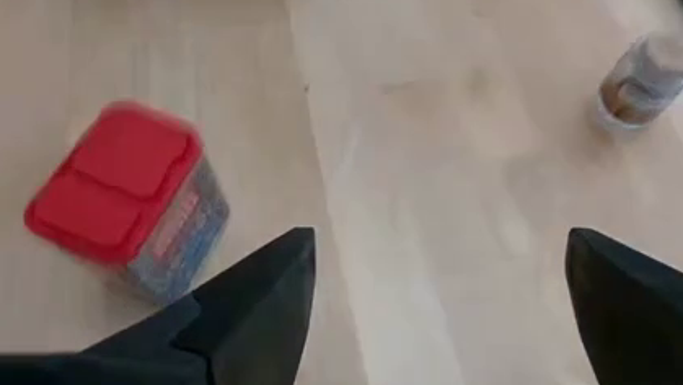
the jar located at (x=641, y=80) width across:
4.1 cm
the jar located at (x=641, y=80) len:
6.0 cm
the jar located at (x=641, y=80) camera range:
30.9 cm
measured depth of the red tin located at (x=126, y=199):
20.6 cm
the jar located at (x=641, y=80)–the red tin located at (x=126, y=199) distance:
27.8 cm
